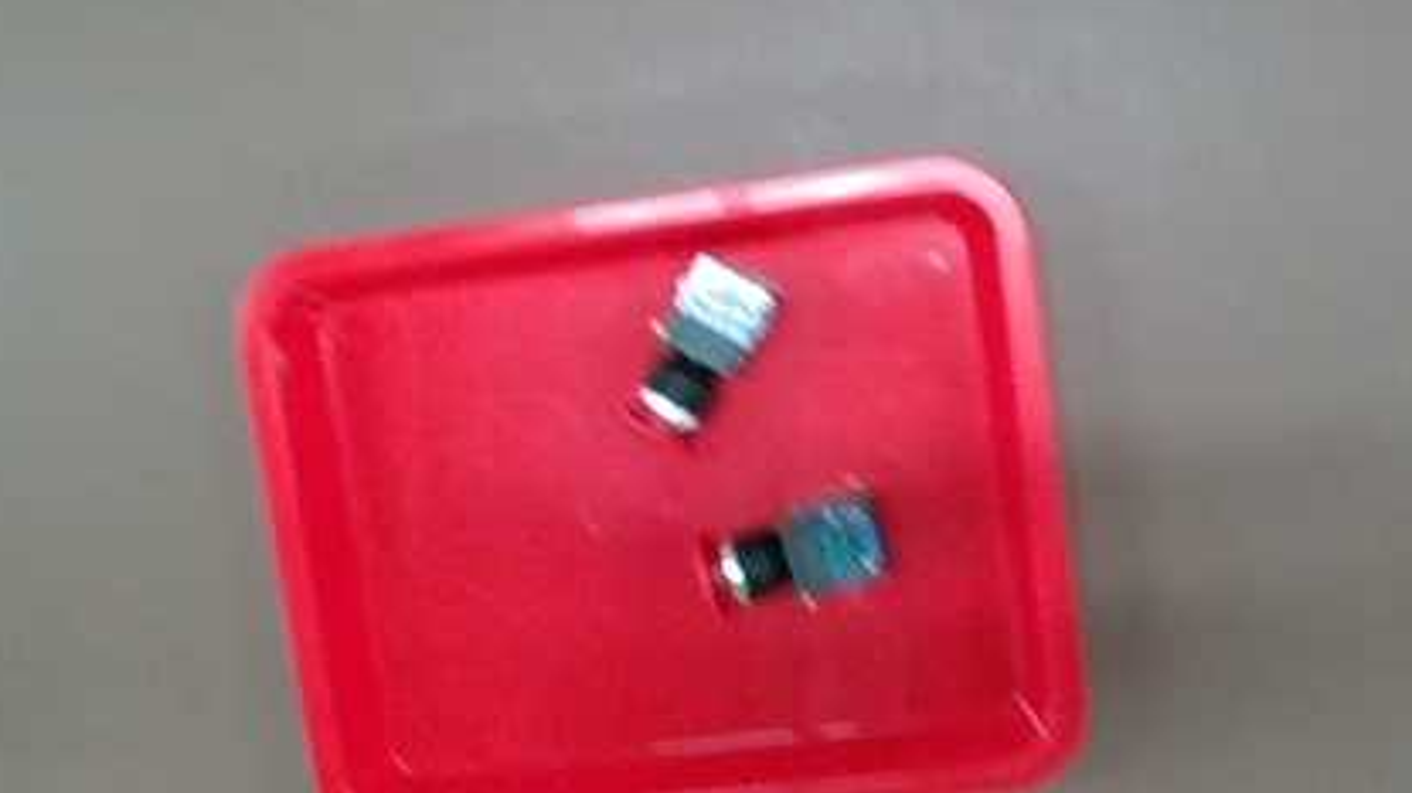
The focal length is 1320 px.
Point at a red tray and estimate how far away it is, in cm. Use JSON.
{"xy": [525, 665], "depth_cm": 58.2}
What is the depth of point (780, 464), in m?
0.565
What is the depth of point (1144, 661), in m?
0.564
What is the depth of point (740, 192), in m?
0.529
